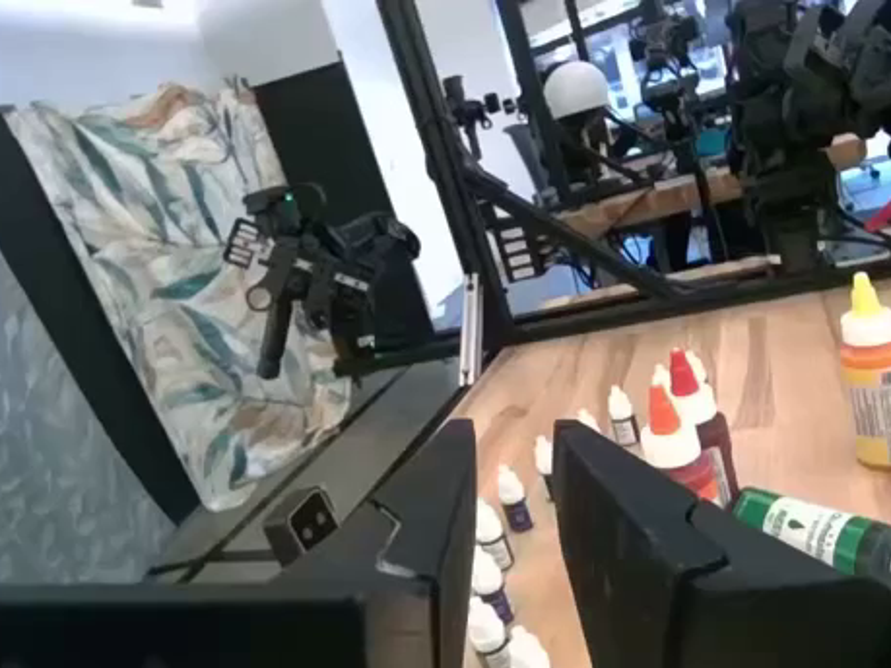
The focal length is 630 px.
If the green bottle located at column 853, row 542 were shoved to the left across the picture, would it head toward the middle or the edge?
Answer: the middle
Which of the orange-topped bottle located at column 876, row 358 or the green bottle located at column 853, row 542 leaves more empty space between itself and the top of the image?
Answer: the green bottle
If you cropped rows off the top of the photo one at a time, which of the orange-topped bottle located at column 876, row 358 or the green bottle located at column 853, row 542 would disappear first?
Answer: the orange-topped bottle
